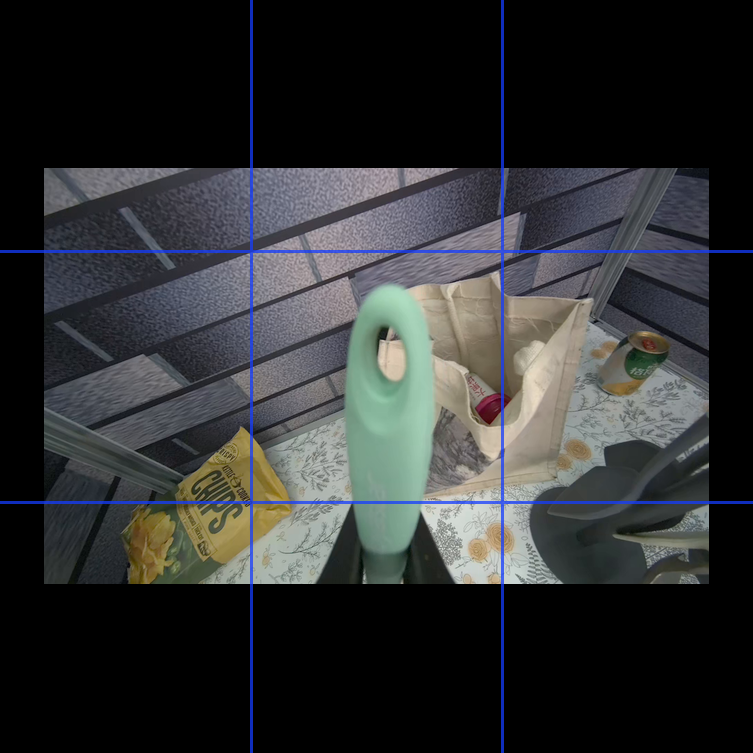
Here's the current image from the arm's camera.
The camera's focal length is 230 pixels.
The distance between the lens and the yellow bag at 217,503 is 16.3 inches.
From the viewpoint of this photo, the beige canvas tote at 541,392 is 8.9 inches away.
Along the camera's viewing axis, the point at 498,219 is 17.3 inches out.
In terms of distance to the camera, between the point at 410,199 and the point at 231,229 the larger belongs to the point at 410,199.
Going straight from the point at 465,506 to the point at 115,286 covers 24.1 inches.
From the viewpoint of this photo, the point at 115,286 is 12.4 inches away.
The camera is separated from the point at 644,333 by 16.7 inches.
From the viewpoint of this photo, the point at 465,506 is 16.2 inches away.
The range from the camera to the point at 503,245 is 18.7 inches.
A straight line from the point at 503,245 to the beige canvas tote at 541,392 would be 14.7 inches long.
